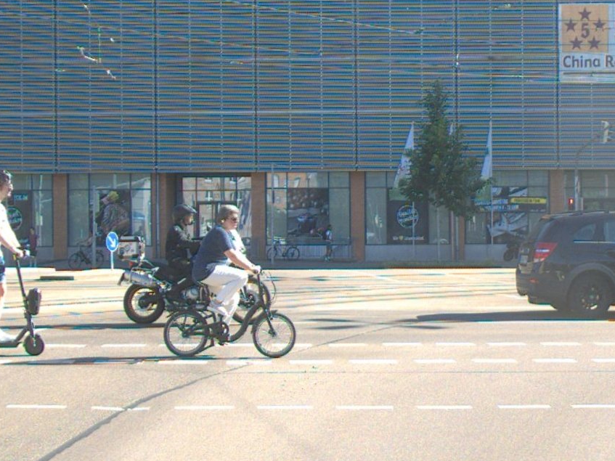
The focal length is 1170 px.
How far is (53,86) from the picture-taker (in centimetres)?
6460

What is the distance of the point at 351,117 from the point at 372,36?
430 cm

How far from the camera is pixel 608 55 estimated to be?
6104 centimetres

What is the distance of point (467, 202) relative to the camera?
205 ft

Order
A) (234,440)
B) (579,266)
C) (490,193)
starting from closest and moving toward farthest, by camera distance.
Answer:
(234,440)
(579,266)
(490,193)

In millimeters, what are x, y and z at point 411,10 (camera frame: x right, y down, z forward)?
(5521, -11193, 62289)

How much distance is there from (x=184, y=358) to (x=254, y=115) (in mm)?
50249

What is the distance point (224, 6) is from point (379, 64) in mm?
8794

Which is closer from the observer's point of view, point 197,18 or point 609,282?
point 609,282

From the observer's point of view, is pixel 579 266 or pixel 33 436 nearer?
pixel 33 436

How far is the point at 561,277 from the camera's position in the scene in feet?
62.2

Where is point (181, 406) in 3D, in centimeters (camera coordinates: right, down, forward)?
(-105, 141, 1005)

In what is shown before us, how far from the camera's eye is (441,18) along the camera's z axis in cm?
6223

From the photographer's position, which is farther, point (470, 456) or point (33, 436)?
point (33, 436)

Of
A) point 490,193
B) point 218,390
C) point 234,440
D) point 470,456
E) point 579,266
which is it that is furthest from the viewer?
point 490,193

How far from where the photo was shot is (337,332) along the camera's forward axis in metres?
16.3

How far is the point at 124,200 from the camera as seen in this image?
64600 mm

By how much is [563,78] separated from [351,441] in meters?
55.2

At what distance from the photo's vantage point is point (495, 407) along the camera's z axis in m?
9.96

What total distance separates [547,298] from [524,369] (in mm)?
6871

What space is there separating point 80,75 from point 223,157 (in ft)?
29.0

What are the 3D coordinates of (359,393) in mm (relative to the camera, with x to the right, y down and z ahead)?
(486, 1438, 10838)

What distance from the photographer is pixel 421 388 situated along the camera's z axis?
1110cm
